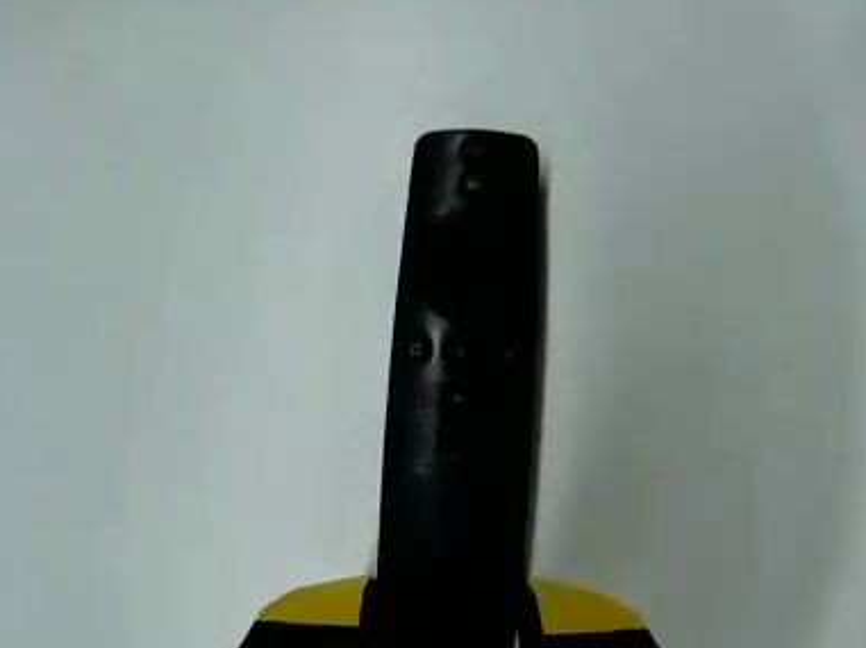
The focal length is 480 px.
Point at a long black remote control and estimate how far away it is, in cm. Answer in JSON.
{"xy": [448, 587], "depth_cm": 11.3}
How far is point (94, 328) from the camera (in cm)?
14.7
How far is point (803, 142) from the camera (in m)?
0.150
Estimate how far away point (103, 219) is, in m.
0.155
